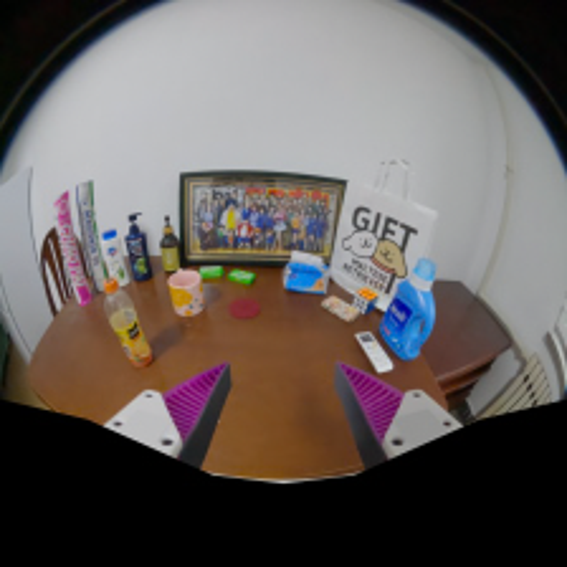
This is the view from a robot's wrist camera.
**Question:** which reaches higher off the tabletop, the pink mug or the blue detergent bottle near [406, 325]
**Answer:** blue detergent bottle

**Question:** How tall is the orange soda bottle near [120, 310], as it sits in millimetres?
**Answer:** 208

